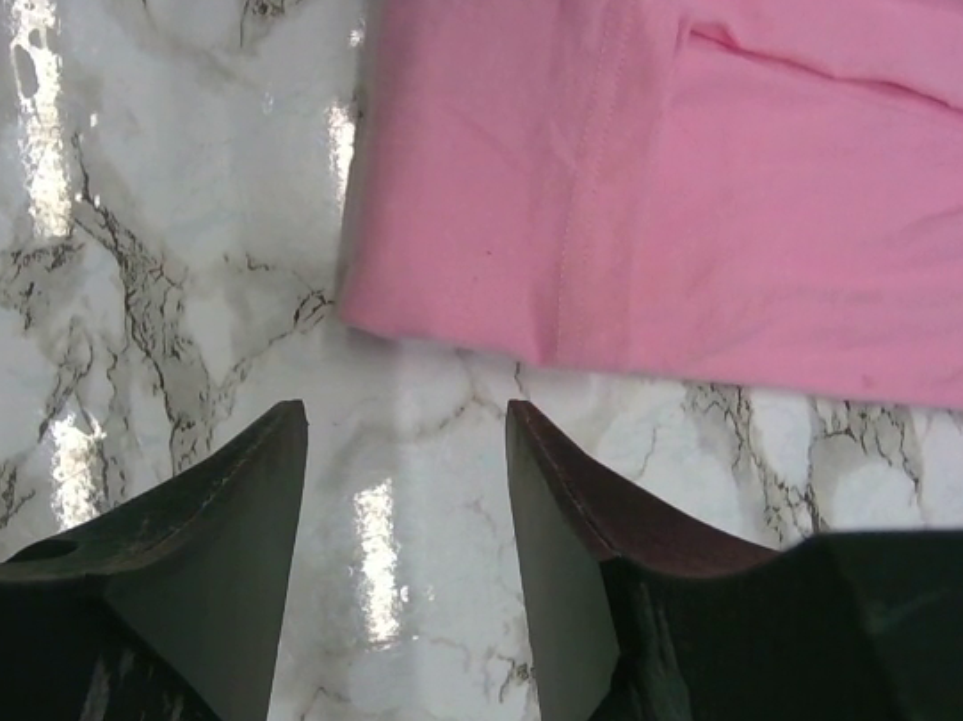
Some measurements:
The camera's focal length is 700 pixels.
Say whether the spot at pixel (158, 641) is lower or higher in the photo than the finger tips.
The spot at pixel (158, 641) is lower in the photo.
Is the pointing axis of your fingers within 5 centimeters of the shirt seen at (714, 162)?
no
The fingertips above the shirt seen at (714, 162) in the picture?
No.
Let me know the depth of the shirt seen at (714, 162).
I'd say 24.1 centimeters.
